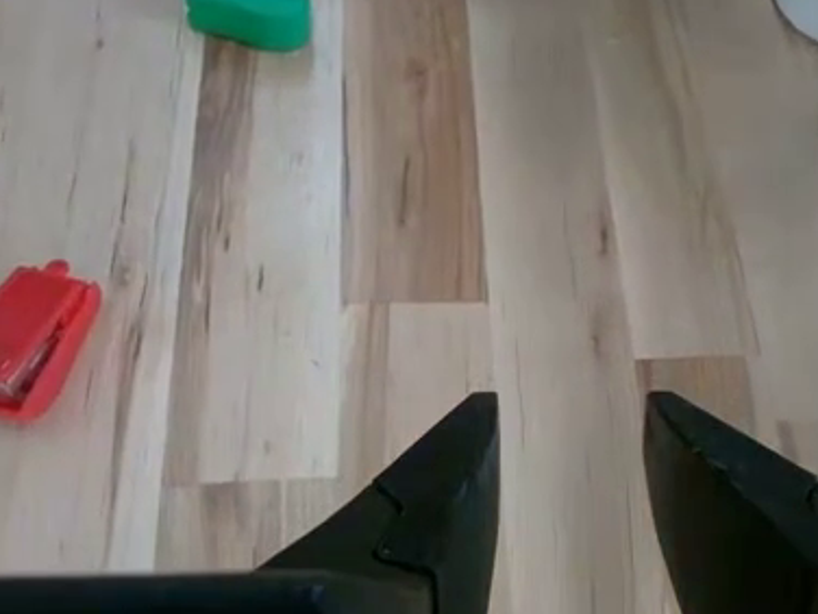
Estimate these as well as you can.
Report the distance the green stapler at pixel column 251, row 3 lies ahead of the fingertips along the gripper's heading. Report lengths in inches.
The green stapler at pixel column 251, row 3 is 5.5 in ahead.
Which way should the end effector shift to line up with the green stapler at pixel column 251, row 3, left or right?
I'm going with left.
Teleop check — nudging the hand 1 in forward, would it still be short of the red stapler at pixel column 16, row 342?
Yes.
